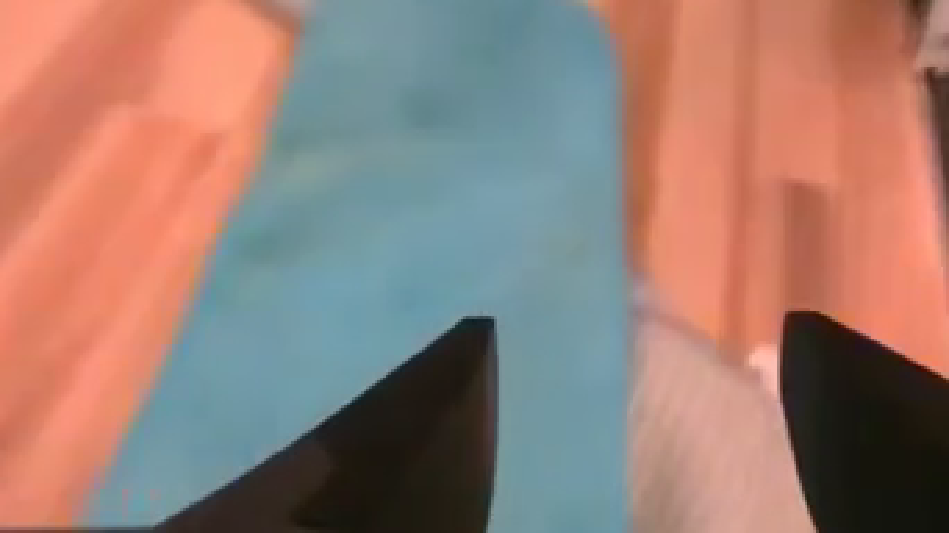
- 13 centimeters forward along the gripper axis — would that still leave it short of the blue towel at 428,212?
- Yes
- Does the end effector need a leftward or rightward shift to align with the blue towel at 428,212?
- Left
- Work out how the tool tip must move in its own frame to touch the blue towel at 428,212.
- 6.0 centimeters to the left; 7.2 centimeters down; 23.7 centimeters forward
